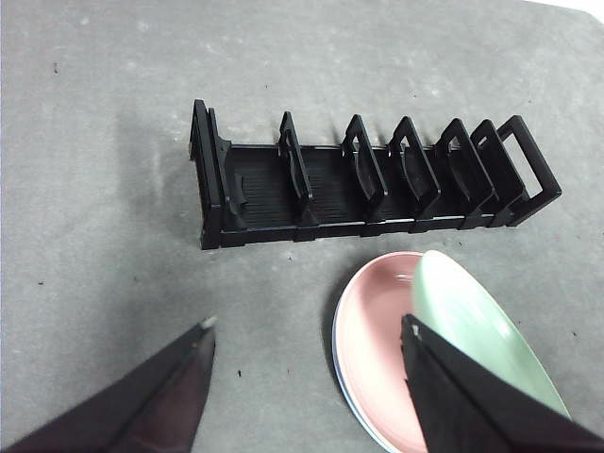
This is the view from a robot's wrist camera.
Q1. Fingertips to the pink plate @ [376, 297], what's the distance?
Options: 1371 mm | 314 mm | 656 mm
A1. 314 mm

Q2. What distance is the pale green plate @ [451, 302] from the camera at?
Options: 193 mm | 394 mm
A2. 394 mm

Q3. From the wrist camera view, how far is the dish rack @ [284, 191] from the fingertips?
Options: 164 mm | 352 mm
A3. 352 mm

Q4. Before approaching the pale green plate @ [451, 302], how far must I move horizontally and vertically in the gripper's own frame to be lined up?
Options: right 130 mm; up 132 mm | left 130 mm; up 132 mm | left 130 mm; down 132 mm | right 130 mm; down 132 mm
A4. right 130 mm; down 132 mm

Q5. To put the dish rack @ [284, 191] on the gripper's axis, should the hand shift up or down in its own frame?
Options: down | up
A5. down

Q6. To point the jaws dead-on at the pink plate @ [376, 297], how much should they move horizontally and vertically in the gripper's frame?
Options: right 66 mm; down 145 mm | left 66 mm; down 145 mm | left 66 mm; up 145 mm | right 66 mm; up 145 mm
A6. right 66 mm; down 145 mm

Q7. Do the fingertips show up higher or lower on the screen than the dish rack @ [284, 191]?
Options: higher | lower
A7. lower

